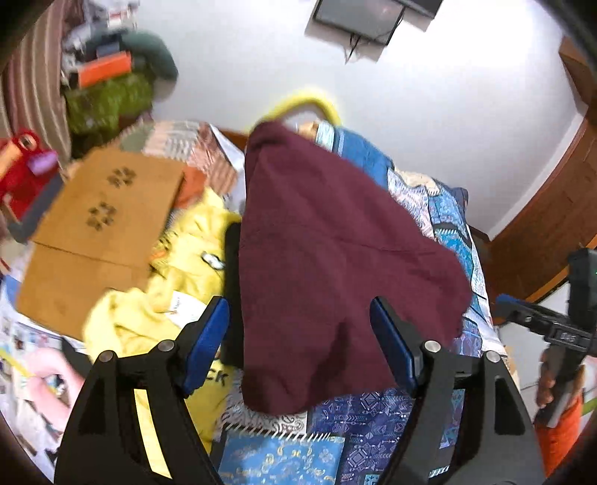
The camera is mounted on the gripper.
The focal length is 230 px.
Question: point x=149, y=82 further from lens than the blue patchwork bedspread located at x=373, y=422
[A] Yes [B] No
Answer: [A] Yes

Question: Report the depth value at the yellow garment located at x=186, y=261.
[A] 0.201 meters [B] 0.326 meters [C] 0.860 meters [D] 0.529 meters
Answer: [B] 0.326 meters

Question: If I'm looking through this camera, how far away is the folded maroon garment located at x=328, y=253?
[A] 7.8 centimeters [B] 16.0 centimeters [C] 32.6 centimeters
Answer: [B] 16.0 centimeters

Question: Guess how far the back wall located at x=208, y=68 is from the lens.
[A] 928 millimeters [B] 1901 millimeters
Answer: [A] 928 millimeters

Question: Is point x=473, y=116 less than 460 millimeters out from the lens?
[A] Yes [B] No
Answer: [B] No

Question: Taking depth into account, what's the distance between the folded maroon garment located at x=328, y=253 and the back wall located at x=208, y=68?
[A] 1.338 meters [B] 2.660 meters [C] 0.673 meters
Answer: [A] 1.338 meters

